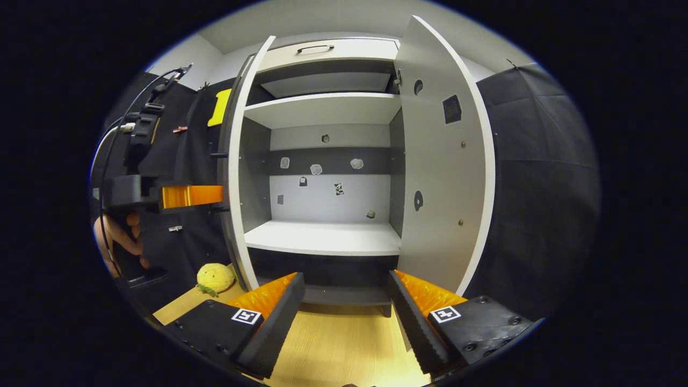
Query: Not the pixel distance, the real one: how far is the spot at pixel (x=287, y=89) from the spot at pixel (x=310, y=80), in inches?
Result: That's roughly 4.6 in.
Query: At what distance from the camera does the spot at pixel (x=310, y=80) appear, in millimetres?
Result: Estimated at 457 mm.
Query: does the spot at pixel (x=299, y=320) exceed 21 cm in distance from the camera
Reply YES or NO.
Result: YES
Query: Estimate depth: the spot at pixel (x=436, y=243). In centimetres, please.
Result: Close to 20.6 cm.
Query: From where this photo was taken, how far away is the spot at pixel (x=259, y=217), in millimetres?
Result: About 550 mm from the camera.
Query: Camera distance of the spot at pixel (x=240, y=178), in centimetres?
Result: Depth: 43.4 cm.
